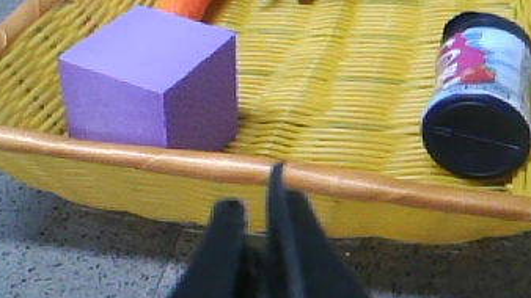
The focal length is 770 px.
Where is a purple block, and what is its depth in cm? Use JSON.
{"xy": [150, 79], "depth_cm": 33.3}
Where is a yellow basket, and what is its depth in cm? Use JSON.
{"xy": [335, 69], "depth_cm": 44.6}
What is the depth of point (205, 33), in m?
0.37
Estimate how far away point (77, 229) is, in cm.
35.8
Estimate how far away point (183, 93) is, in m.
0.34
